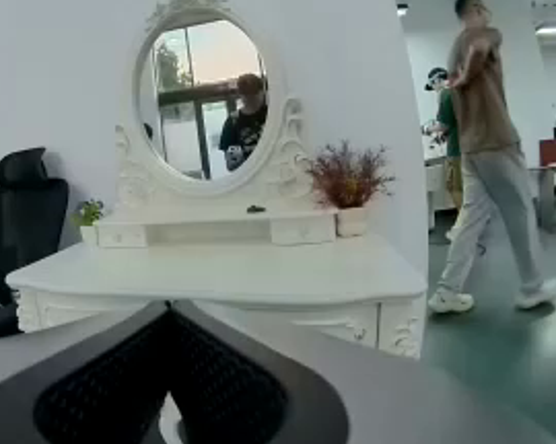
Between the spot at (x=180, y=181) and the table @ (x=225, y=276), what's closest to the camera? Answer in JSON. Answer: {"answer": "table @ (x=225, y=276)"}
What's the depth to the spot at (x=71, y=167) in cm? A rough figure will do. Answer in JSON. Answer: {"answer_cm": 101}
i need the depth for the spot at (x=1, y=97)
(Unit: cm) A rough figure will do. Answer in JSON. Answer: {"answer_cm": 96}
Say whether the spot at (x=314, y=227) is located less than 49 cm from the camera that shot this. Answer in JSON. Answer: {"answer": false}
